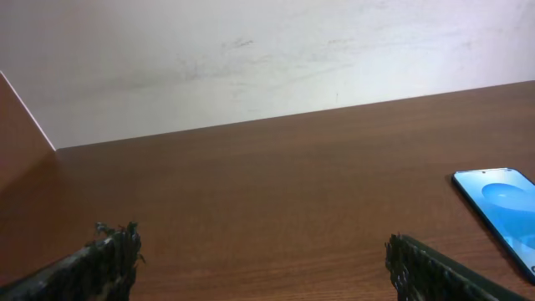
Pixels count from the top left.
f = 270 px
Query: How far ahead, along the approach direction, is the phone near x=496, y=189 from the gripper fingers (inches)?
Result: Approx. 7.8 in
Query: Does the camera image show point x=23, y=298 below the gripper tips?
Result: Yes
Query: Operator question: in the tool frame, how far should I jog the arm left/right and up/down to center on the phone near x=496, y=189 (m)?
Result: Right: 0.273 m, down: 0.110 m
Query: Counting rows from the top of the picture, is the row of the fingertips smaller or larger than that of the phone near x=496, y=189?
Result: Larger
